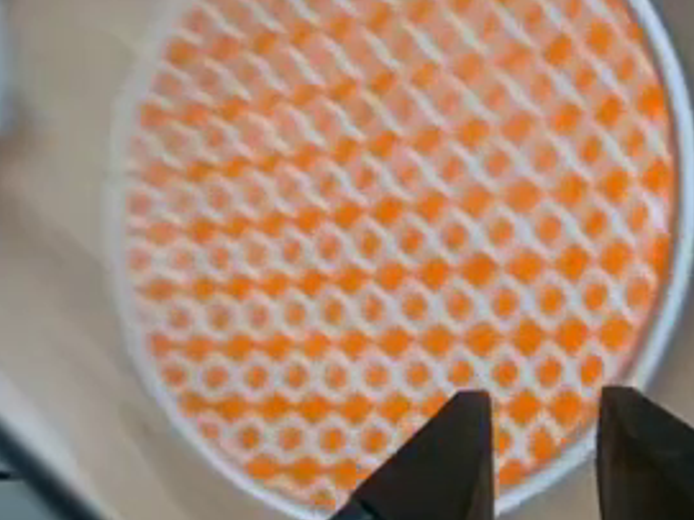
depth at pixel <539, 518> (mm): 273
pixel <11, 254> camera depth (mm): 425
pixel <1, 467> camera distance (mm): 429
farther item, pixel <615, 185> vs pixel <303, 308>: pixel <303, 308>
pixel <428, 382> distance from lens (mm): 274
